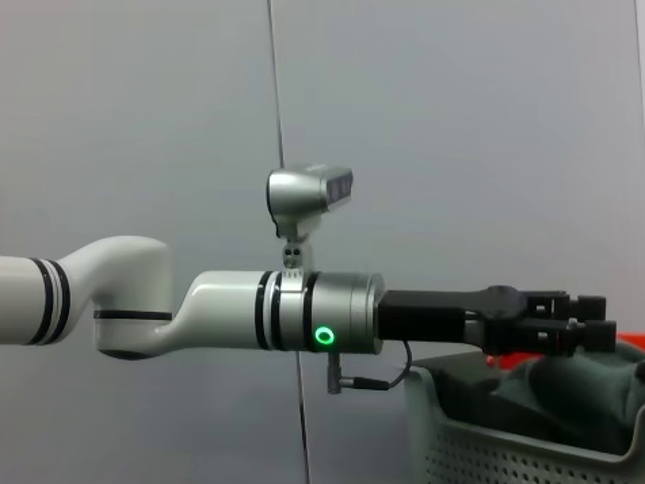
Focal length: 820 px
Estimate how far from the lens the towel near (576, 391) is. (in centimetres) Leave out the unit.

59.5

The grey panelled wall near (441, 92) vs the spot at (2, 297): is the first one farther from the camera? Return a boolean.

True

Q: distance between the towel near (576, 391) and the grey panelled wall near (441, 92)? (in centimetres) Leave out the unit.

34.1

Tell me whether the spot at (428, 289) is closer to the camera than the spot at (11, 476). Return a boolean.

False

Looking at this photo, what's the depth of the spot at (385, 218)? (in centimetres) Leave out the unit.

79.2

